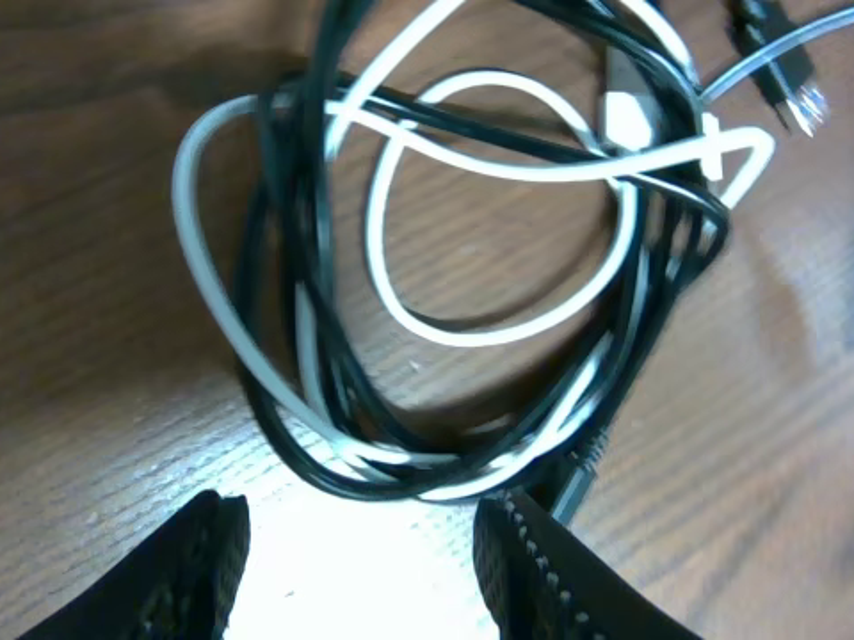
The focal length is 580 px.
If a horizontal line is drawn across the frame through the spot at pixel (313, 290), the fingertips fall below it.
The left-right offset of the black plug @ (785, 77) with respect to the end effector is 131 mm to the right.
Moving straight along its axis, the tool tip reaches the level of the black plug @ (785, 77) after 122 mm.
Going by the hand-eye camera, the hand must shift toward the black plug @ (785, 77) up.
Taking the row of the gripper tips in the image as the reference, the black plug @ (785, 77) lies above it.
